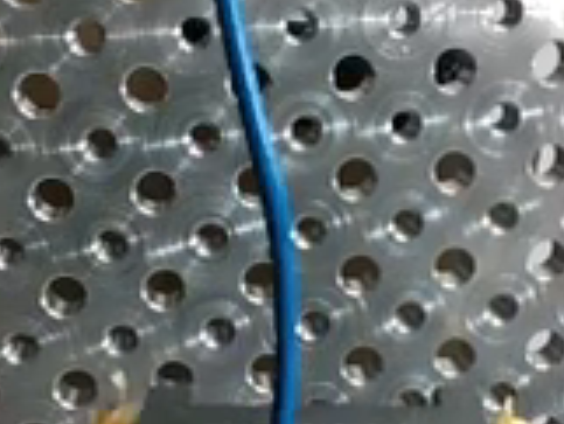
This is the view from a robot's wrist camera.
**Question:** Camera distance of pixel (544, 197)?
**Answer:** 8.5 inches

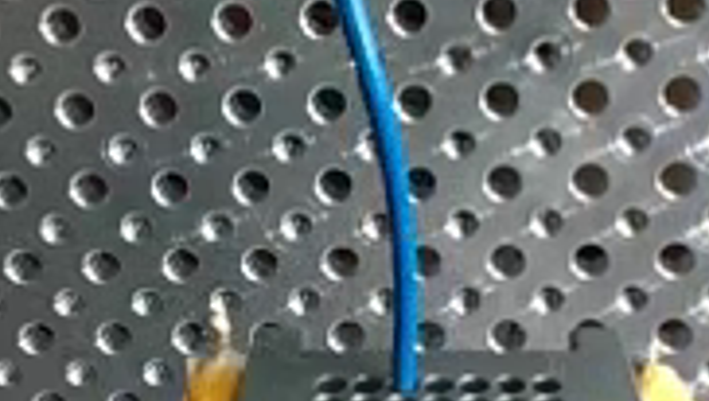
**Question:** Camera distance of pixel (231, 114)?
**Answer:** 10.9 inches

